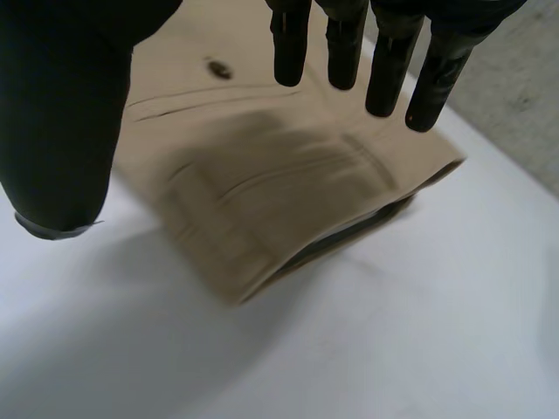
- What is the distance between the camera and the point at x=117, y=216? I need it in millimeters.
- 157 mm.
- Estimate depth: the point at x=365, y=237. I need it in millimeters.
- 232 mm.
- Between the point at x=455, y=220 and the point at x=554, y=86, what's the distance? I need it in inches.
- 14.8 in.
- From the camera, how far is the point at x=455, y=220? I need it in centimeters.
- 31.1 cm.
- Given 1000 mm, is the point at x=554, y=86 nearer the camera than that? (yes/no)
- Yes.
